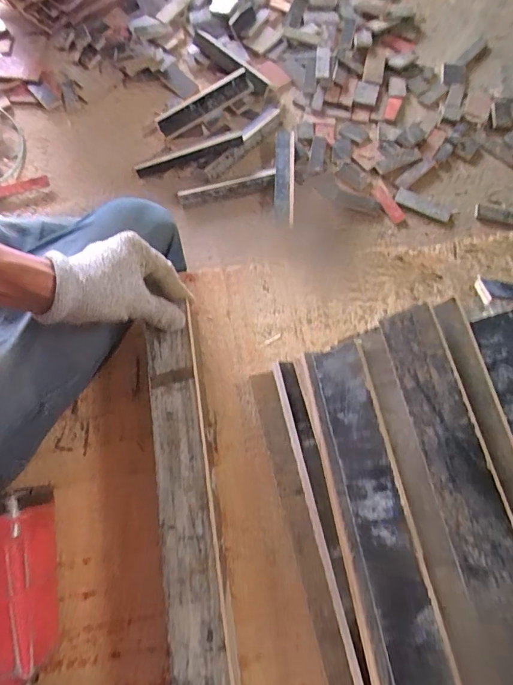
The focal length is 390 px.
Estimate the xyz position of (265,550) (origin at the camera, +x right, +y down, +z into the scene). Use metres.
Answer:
(0.009, 0.210, 0.393)

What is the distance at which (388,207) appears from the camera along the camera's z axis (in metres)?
1.292

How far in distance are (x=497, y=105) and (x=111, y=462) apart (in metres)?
1.685

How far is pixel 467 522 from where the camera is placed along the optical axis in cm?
29.6

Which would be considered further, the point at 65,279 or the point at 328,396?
the point at 328,396

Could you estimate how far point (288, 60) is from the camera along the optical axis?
62.46 inches

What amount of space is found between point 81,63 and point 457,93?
1.469 meters

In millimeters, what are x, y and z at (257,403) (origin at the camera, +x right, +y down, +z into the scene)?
(1, 70, 441)

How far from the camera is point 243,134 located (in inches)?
52.86

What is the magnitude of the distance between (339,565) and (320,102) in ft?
5.044

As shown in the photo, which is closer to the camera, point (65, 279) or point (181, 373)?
point (65, 279)

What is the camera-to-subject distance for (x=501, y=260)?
507 millimetres

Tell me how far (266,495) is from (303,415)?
93 millimetres

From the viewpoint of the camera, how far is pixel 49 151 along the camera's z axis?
4.968ft

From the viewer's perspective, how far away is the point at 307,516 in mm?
383

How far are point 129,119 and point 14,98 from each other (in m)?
0.484

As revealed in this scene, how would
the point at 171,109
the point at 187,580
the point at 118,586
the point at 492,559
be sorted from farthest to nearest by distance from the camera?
1. the point at 171,109
2. the point at 118,586
3. the point at 187,580
4. the point at 492,559

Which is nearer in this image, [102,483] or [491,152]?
[102,483]

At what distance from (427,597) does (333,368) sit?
195 millimetres

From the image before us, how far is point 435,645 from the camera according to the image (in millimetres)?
284

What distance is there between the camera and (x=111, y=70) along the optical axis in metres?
1.582

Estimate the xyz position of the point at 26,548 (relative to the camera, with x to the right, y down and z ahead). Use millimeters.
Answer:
(-205, 184, 347)

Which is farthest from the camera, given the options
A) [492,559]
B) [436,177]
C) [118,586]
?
[436,177]
